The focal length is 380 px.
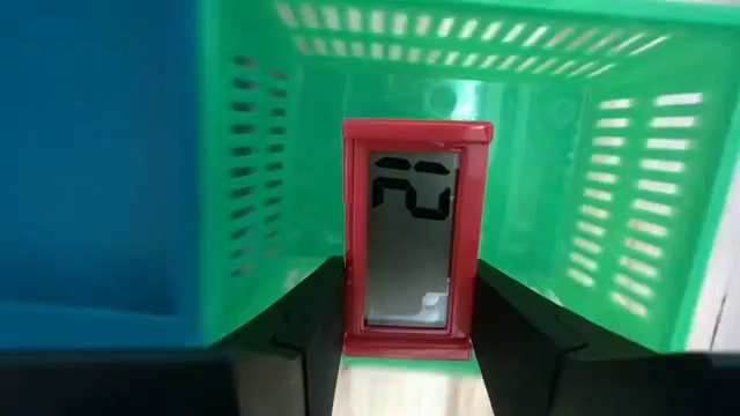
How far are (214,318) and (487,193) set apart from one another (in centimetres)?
12.0

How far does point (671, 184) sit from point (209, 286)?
151 mm

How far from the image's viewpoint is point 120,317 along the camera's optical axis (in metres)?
0.175

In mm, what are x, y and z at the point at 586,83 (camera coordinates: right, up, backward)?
(87, 51, -151)

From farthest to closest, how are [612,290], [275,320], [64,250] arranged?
[64,250] → [612,290] → [275,320]

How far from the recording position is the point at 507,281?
89 millimetres

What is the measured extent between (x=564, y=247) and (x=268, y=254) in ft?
0.414

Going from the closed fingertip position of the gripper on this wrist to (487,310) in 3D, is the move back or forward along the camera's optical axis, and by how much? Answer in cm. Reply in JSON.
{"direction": "back", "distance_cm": 2.3}

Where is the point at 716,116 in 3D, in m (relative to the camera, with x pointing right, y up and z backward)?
(0.100, 0.027, -0.108)

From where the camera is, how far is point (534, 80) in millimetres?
155

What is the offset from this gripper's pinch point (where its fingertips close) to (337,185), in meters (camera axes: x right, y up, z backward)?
(-0.026, 0.030, -0.057)

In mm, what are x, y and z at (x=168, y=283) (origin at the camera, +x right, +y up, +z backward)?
(-96, -34, -177)

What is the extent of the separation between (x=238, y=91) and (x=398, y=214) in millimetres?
68

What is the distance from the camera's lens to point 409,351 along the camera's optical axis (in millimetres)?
94

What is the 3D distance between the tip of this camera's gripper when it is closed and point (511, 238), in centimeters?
7.8

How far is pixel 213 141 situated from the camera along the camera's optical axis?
0.363ft

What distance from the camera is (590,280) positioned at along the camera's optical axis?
15.2 centimetres

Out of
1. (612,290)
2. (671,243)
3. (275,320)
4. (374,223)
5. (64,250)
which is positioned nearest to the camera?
(275,320)

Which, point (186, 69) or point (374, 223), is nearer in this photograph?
point (374, 223)

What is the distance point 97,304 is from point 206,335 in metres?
0.098

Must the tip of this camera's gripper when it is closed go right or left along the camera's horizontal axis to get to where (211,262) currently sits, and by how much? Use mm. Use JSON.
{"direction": "left", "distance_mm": 61}

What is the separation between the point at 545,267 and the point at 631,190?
49 mm

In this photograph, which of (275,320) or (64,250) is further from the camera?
(64,250)

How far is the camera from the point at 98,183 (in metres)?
0.169

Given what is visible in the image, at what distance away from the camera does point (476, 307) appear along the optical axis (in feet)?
0.304

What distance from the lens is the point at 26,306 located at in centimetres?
17.6

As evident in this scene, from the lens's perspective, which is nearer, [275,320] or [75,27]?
[275,320]
